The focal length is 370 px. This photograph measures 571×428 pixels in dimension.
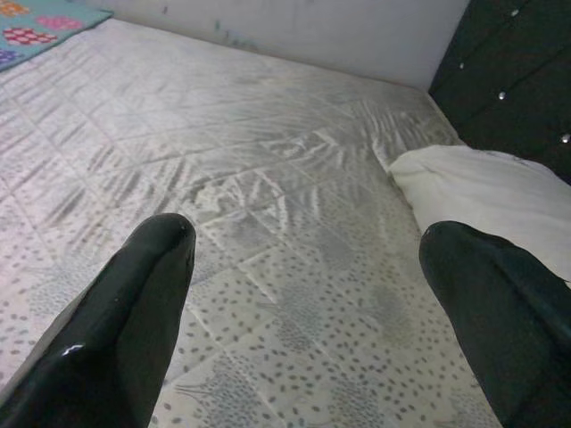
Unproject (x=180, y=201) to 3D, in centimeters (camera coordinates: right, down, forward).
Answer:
(-18.3, -2.2, 60.5)

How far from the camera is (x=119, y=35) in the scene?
44.52 inches

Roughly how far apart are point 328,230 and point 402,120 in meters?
0.634

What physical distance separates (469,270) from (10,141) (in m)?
0.773

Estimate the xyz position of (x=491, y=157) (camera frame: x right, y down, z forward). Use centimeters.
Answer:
(39.2, -11.3, 70.7)

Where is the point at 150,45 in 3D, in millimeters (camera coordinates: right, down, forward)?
(-438, -530, 1126)

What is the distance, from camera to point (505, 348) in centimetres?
7.0

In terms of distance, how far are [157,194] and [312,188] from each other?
295mm

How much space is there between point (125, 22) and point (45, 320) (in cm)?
118.5

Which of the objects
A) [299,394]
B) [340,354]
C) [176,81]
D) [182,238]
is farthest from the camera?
[176,81]

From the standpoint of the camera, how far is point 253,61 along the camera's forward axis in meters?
1.237

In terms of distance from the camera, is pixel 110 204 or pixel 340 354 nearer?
pixel 340 354

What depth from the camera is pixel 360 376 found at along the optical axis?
43.9cm

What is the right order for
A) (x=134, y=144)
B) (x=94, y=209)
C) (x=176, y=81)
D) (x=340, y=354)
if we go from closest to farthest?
(x=340, y=354) < (x=94, y=209) < (x=134, y=144) < (x=176, y=81)

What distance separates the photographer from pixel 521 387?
0.218 ft

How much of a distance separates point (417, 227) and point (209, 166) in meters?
0.426

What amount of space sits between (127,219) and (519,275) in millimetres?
559

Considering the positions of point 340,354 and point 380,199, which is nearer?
point 340,354

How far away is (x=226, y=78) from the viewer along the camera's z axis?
1068 mm

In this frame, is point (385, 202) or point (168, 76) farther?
point (168, 76)

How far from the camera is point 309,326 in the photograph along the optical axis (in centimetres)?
47.7

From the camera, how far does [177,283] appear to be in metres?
0.087

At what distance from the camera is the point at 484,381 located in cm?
7.9
